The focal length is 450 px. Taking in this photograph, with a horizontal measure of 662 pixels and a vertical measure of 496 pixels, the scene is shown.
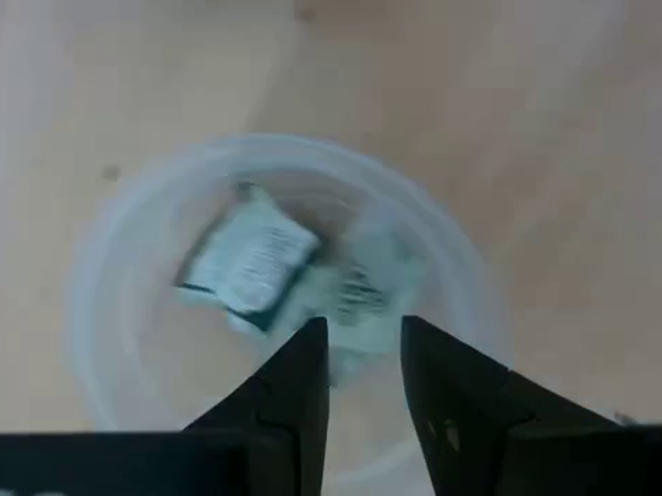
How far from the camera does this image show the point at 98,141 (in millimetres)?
148

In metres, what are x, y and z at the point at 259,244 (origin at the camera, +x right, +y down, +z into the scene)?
(-0.022, -0.001, 0.139)

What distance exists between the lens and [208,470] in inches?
1.38

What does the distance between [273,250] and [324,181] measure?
2.7 cm

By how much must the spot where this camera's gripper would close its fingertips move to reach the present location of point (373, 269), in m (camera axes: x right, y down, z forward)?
(0.006, -0.014, 0.032)

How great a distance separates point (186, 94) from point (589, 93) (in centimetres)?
11.9

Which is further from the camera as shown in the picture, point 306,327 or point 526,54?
point 526,54

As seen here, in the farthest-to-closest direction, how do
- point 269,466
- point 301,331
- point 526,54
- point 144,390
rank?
point 144,390 > point 526,54 > point 301,331 > point 269,466

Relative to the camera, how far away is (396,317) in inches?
5.61

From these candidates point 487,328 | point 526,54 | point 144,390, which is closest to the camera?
point 526,54

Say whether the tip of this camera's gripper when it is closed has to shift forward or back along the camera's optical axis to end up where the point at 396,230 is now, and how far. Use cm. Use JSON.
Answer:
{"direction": "forward", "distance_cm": 3.0}

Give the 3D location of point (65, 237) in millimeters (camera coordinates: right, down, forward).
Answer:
(-97, -4, 159)

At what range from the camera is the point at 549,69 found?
12.5cm

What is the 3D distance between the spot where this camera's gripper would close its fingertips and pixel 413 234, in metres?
0.043

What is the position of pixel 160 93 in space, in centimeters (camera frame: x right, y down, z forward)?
(-5.5, -5.0, 14.1)

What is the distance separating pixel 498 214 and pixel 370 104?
5.1cm

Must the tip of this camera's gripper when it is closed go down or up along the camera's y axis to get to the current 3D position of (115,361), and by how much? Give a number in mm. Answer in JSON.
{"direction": "down", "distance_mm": 24}

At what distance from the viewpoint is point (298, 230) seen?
0.137 metres

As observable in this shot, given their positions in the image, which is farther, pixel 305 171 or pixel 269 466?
pixel 305 171

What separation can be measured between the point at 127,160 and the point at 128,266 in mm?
38

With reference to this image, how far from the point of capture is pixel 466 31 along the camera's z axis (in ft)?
0.412

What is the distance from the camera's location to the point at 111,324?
0.543ft

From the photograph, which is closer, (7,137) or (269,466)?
(269,466)

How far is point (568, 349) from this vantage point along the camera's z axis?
5.64 inches

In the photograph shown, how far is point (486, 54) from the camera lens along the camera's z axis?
0.126 meters

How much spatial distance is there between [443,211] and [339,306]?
0.144ft

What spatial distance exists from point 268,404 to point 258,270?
0.257 ft
